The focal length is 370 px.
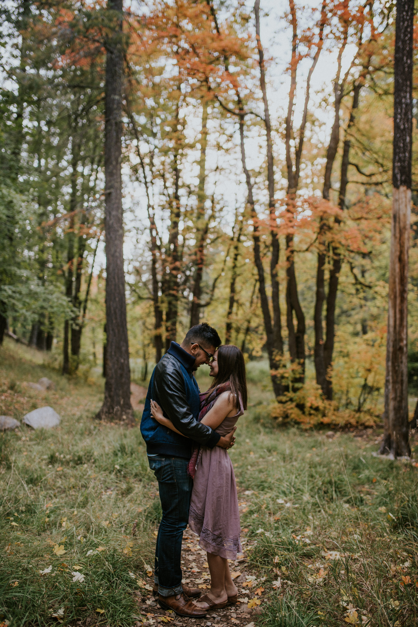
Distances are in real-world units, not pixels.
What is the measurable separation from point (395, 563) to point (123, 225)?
12.1m

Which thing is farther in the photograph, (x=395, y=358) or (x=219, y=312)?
(x=219, y=312)

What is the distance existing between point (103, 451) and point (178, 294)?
9607mm

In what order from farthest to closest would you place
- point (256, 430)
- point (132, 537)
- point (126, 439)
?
point (256, 430) → point (126, 439) → point (132, 537)

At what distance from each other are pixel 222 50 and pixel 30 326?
9.34m

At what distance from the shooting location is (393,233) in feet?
20.7

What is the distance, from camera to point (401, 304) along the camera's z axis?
6176 mm

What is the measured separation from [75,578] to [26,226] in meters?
9.75

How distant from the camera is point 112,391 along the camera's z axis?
334 inches

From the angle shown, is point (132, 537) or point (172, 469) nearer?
point (172, 469)

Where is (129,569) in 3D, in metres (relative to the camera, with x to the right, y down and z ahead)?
(-0.67, 2.18, 3.16)

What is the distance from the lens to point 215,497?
284 cm

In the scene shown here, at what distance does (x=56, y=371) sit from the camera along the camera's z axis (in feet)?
52.8

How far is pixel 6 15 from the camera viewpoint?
7504 millimetres

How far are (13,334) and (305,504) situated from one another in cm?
2250

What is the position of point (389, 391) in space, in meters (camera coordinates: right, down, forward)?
(3.06, 1.32, 6.31)

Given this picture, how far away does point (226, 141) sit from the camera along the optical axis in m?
12.0

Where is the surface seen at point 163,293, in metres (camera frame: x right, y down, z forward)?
(-1.84, -0.81, 15.12)

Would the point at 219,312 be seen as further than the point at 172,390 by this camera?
Yes

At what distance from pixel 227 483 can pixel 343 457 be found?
379 centimetres

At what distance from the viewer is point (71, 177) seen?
1072 centimetres

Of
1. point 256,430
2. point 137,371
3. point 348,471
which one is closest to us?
point 348,471

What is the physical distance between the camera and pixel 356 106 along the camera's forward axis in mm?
10312
